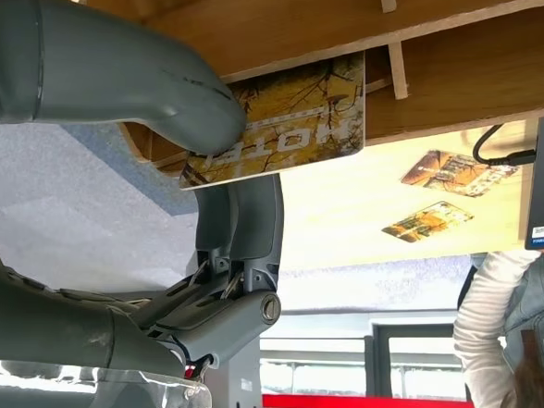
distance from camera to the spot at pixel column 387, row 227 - 466 mm
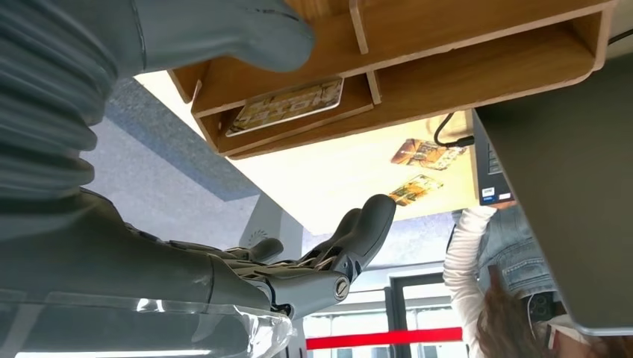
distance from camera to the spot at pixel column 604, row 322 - 135 mm
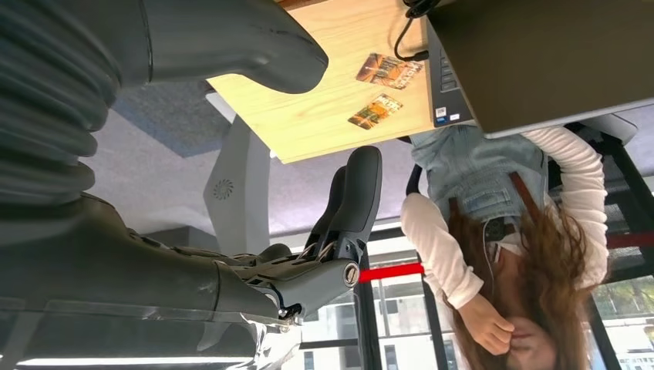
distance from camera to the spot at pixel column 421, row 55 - 434 mm
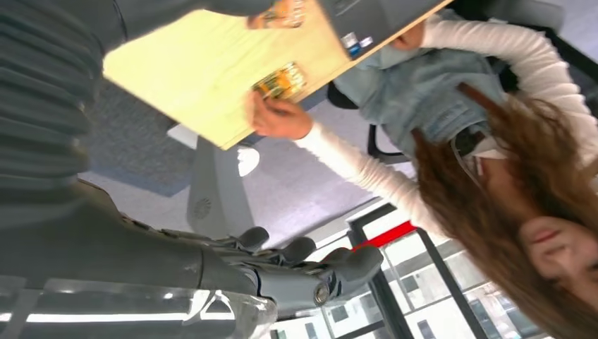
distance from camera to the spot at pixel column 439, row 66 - 705 mm
